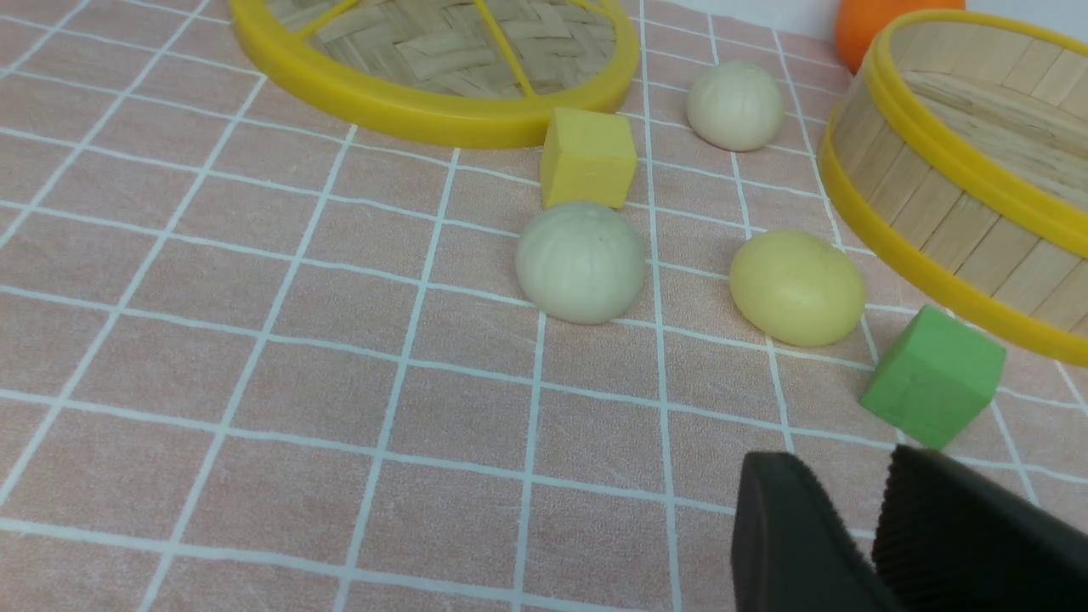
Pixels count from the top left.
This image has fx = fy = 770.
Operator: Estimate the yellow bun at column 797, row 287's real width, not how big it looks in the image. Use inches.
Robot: About 2.3 inches.
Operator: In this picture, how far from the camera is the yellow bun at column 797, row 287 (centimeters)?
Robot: About 31.3 centimeters.
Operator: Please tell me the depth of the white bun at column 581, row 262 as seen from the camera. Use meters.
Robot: About 0.292 meters.
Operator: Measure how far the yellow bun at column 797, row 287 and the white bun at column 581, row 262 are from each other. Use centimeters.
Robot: About 9.1 centimeters.
